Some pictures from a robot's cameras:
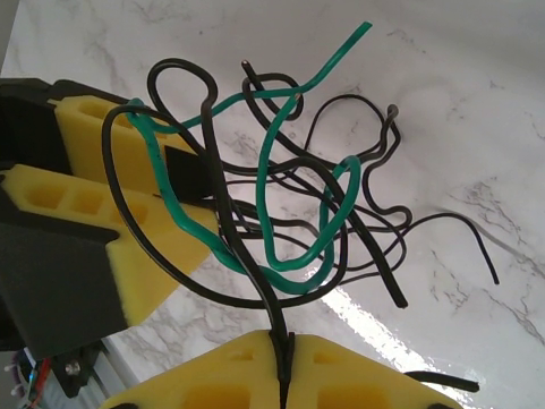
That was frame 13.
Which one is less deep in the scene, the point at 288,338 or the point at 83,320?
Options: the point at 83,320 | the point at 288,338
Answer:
the point at 288,338
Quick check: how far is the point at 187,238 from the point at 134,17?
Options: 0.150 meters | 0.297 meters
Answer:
0.297 meters
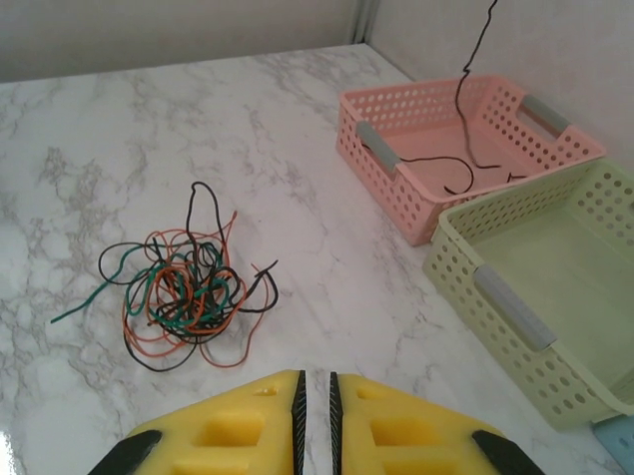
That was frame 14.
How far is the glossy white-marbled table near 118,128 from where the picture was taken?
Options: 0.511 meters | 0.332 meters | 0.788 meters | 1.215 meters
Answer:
0.511 meters
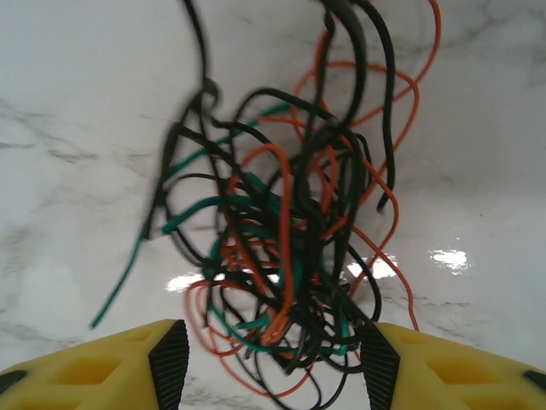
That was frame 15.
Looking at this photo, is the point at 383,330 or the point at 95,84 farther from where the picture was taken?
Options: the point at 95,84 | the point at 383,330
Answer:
the point at 95,84
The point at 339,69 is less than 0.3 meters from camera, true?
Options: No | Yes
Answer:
Yes
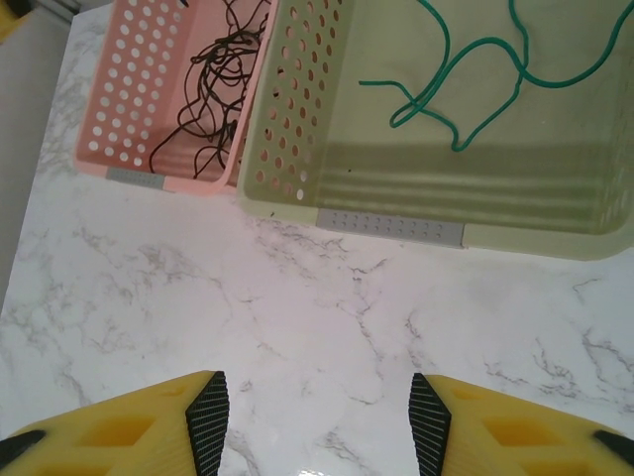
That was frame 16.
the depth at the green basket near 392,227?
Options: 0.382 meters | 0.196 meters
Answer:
0.196 meters
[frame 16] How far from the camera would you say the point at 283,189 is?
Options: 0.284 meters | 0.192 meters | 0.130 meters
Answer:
0.284 meters
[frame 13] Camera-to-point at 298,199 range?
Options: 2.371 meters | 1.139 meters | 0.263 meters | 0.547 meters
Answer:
0.263 meters
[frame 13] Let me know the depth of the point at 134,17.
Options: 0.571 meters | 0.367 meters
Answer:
0.367 meters
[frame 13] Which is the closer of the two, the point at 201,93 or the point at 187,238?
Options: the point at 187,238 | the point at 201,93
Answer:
the point at 187,238
